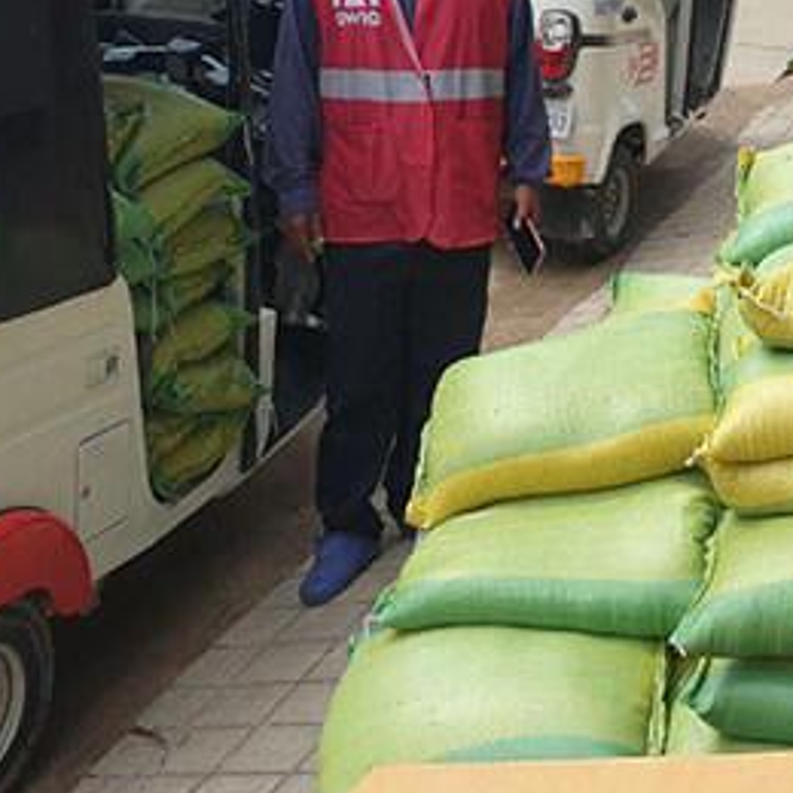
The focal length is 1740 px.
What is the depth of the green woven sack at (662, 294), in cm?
336.6
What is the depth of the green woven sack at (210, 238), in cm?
414.8
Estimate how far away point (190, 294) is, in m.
3.961
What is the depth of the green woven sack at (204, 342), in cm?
406.6
